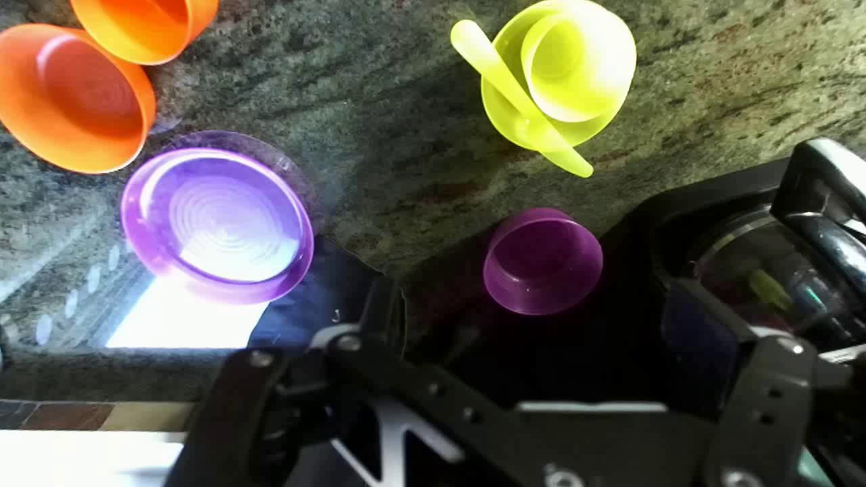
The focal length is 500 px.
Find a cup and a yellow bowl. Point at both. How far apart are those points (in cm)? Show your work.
Cup: at (76, 95), depth ≈ 43.7 cm
Yellow bowl: at (509, 122), depth ≈ 41.4 cm
Offset in the image plane ≈ 37.9 cm
Depth offset = 43.7 - 41.4 = 2.3 cm
Total distance = √(offset in the image plane² + depth offset²) = √(37.9² + 2.3²) = 38.0 cm
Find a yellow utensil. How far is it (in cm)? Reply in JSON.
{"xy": [470, 41], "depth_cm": 36.8}
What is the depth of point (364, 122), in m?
0.459
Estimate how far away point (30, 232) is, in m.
0.523
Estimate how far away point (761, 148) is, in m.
0.480
